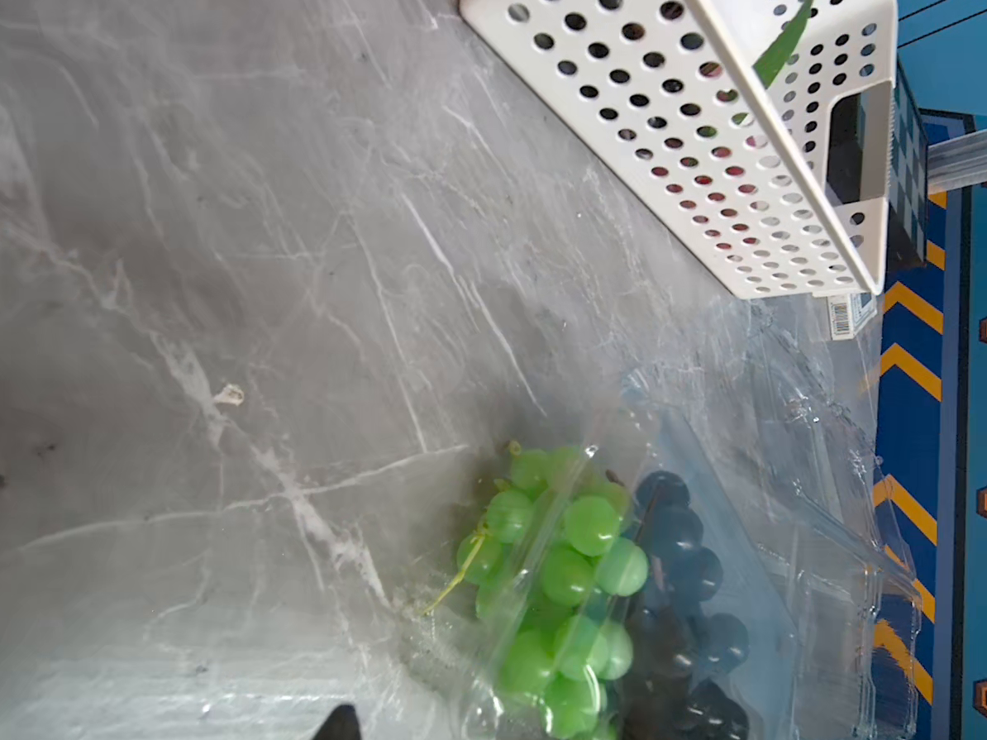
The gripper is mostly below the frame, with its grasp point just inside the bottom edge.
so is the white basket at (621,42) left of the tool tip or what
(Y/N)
N.
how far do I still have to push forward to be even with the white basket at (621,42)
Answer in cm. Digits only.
18.3
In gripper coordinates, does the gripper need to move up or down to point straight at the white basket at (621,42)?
up
